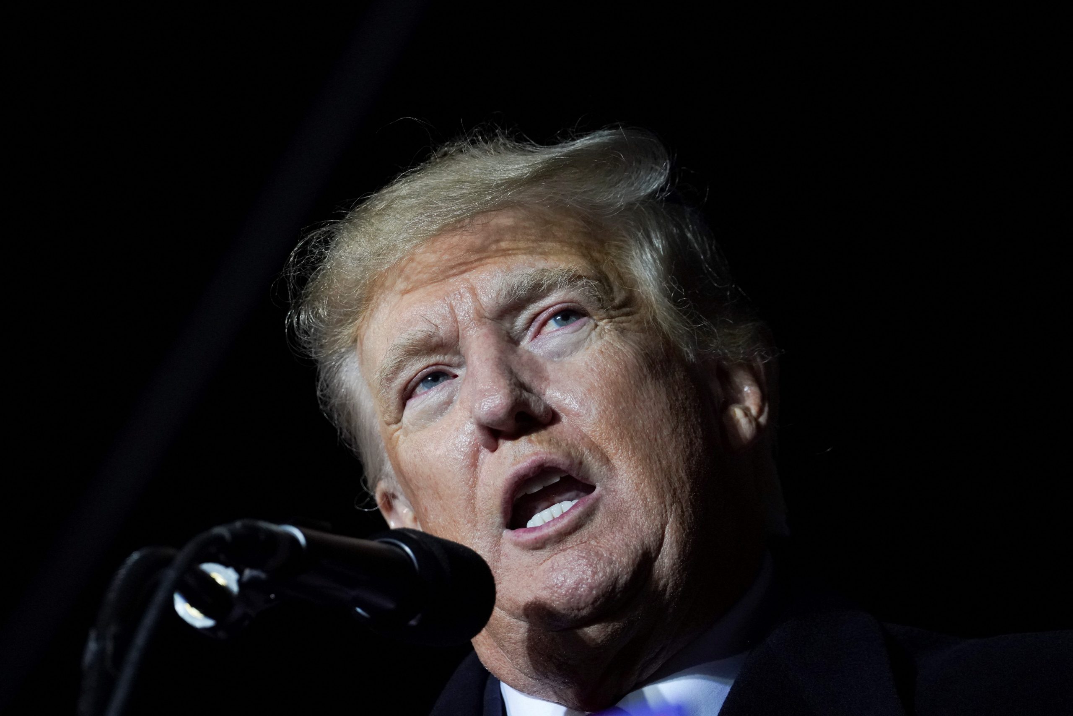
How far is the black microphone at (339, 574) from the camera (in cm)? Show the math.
Opposite edges: (181, 578), (495, 594)
Actual span parallel to the image plane ≈ 11.5 cm
Span in pixels = √((495 - 181)² + (594 - 578)²) = 314 px
Focal length ≈ 5990 px
Distance from the camera = focal length · actual span / span in pixels = 5990 · 11.5 / 314 = 219.4 cm
